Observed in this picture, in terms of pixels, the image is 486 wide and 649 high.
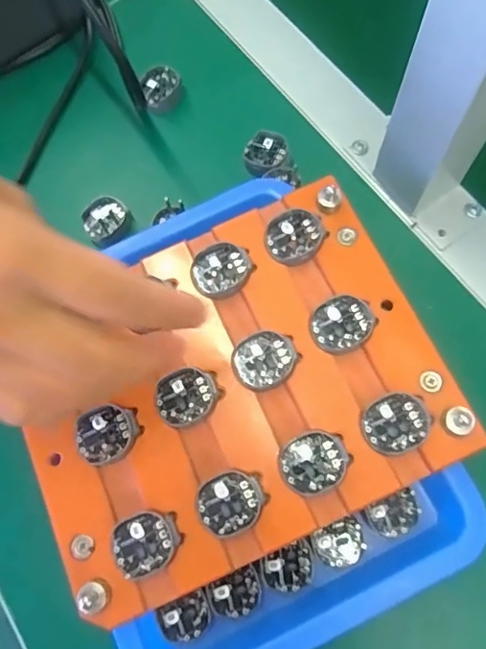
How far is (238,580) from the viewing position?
0.260 meters

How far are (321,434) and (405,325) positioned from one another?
0.211 ft

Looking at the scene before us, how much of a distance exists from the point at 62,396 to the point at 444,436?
16.0cm

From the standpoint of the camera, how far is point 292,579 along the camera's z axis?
25.9cm

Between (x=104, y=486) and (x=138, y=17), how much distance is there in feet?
1.091

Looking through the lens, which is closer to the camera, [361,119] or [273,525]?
[273,525]

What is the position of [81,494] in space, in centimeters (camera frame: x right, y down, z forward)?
(-7.3, 7.6, 24.4)

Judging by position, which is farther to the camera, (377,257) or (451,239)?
(451,239)

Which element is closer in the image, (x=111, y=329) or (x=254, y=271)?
(x=111, y=329)

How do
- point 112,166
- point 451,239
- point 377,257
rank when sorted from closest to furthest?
point 377,257
point 451,239
point 112,166

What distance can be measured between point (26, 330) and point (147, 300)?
0.128ft

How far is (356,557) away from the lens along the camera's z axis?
26.0 centimetres

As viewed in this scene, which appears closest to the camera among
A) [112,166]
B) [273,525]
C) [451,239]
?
[273,525]

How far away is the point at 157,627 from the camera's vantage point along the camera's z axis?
256 mm

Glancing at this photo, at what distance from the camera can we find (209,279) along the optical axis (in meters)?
0.265

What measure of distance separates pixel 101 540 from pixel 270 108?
1.056ft

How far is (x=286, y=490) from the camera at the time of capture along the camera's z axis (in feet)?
0.776

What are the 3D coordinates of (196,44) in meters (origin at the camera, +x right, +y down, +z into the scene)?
(-0.036, -0.212, 0.402)

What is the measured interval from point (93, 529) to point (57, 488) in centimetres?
2.5

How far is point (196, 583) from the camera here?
0.759 ft

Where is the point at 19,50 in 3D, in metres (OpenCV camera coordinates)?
(-0.156, -0.192, 0.370)

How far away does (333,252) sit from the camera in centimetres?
26.6

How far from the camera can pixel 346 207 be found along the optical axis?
0.889 feet
